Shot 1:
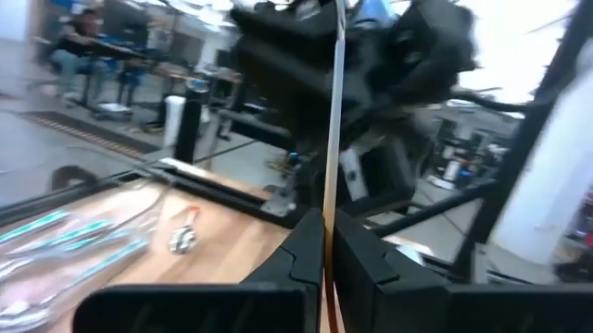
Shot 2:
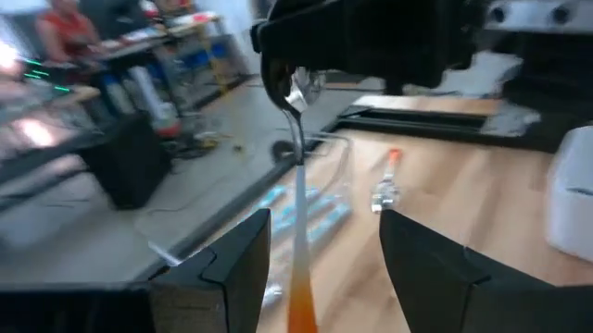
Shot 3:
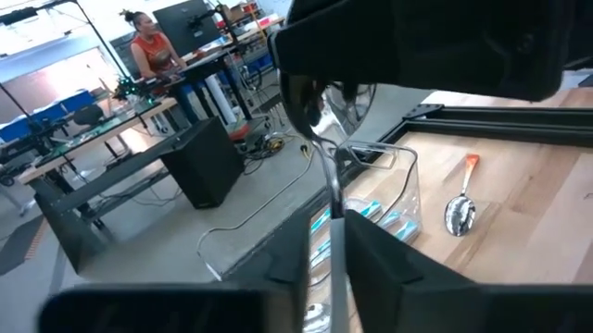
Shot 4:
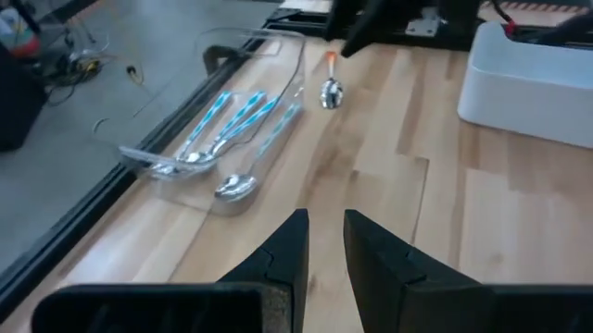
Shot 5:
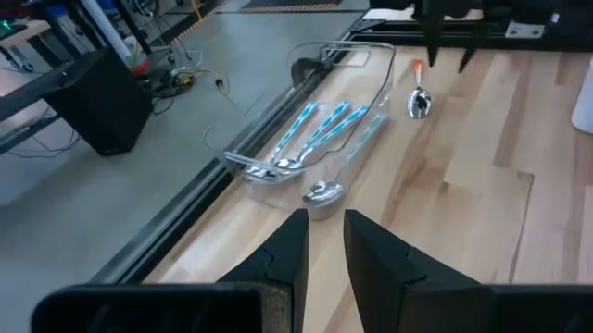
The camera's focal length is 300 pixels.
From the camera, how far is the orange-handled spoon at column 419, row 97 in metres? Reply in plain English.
Along the camera's viewing axis, the orange-handled spoon at column 419, row 97 is 0.468 meters out.

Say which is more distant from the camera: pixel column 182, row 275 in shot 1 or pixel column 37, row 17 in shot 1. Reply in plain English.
Seen from the camera, of pixel column 182, row 275 in shot 1 and pixel column 37, row 17 in shot 1 the further one is pixel column 37, row 17 in shot 1.

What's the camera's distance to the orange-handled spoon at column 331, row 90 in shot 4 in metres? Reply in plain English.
The orange-handled spoon at column 331, row 90 in shot 4 appears at a camera distance of 0.489 meters.

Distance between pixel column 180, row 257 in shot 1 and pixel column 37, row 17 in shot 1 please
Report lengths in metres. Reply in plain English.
Pixel column 37, row 17 in shot 1 lies at a distance from pixel column 180, row 257 in shot 1 of about 5.397 meters.

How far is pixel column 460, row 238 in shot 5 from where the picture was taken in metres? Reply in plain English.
The camera is separated from pixel column 460, row 238 in shot 5 by 0.312 meters.

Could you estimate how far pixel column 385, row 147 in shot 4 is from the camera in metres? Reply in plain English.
Seen from the camera, pixel column 385, row 147 in shot 4 lies at a depth of 0.402 meters.

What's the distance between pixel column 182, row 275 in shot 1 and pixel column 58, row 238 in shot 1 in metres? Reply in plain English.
The direct distance between pixel column 182, row 275 in shot 1 and pixel column 58, row 238 in shot 1 works out to 0.166 meters.

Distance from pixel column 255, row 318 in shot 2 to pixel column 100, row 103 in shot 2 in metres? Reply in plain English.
The actual distance between pixel column 100, row 103 in shot 2 and pixel column 255, row 318 in shot 2 is close to 2.994 meters.

